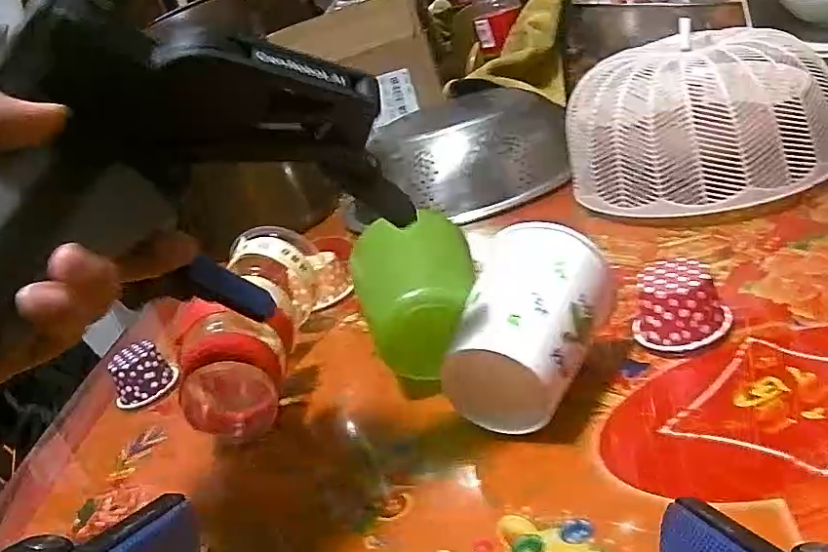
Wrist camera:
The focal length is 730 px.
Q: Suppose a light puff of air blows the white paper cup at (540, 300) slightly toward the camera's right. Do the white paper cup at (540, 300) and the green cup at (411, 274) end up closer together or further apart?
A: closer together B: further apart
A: B: further apart
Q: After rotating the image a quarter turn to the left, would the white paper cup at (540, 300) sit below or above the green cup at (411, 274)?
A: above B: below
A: A: above
